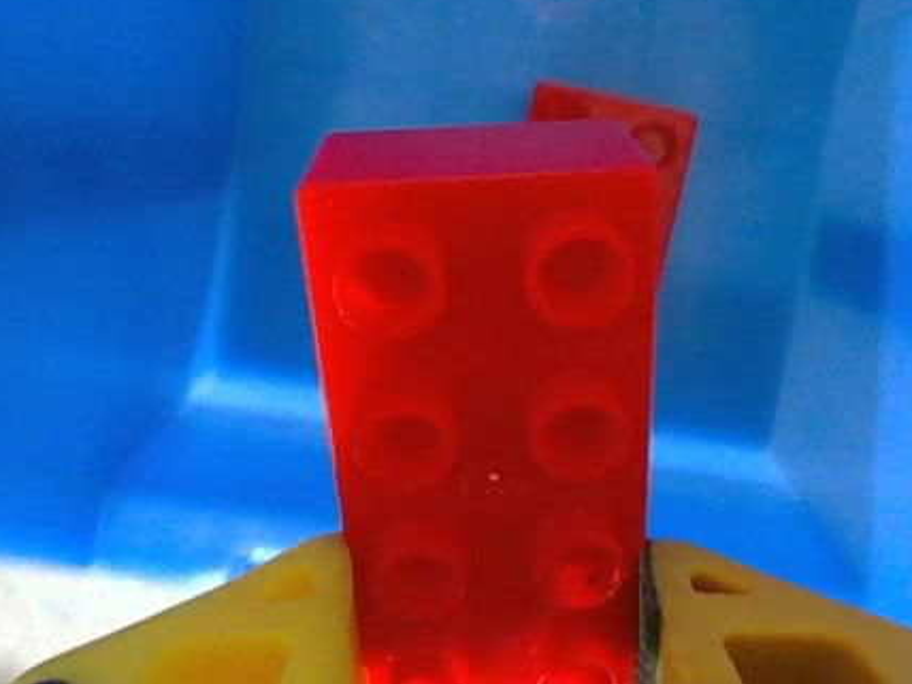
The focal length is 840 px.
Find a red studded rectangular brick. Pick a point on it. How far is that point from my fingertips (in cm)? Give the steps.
Where the fingertips would meet: pixel (506, 593), depth ≈ 9.3 cm
Red studded rectangular brick: pixel (482, 254), depth ≈ 7.1 cm
Ahead = object depth - fingertip depth = 7.1 - 9.3 = -2.2 cm
Right of the fingertips ≈ -0.2 cm
Down from the fingertips ≈ -3.7 cm
Distance = √(ahead² + right² + down²) = √((-2.2)² + (-0.2)² + (-3.7)²) = 4.3 cm
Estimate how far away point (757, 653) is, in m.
0.07
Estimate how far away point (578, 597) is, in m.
0.09
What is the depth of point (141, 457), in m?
0.15
